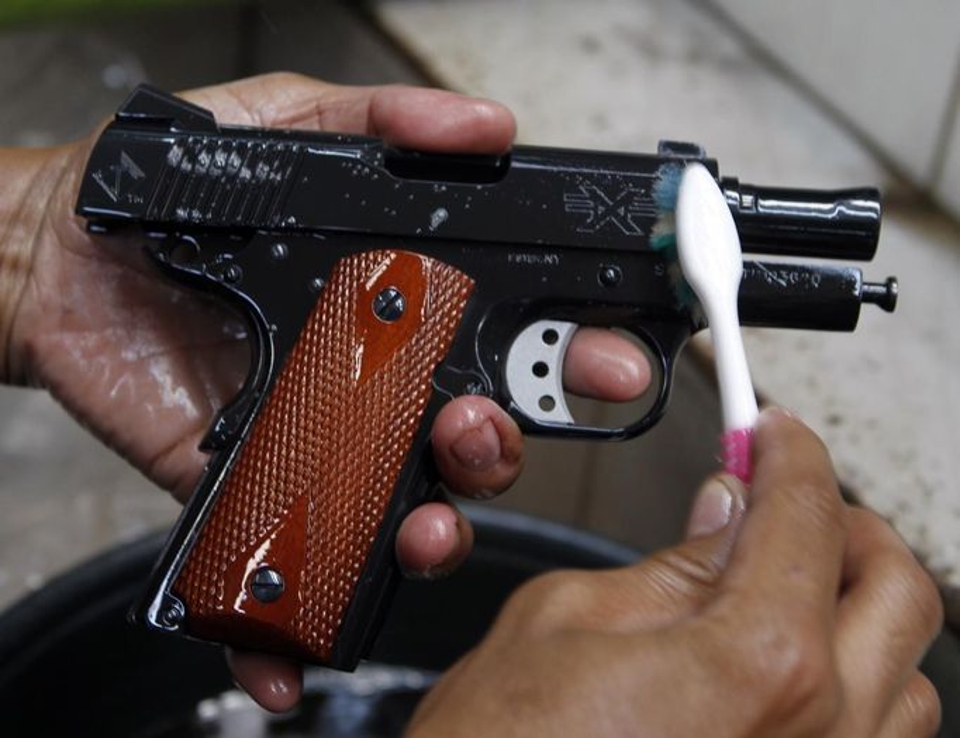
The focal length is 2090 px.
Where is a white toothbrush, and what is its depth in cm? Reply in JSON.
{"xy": [718, 303], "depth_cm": 49.8}
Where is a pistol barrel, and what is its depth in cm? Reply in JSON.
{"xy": [805, 220], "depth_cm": 51.9}
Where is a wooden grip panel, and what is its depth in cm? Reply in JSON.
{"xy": [324, 459], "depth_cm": 51.6}
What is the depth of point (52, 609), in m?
0.64
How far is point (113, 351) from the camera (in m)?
0.60
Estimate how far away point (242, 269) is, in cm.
53.6
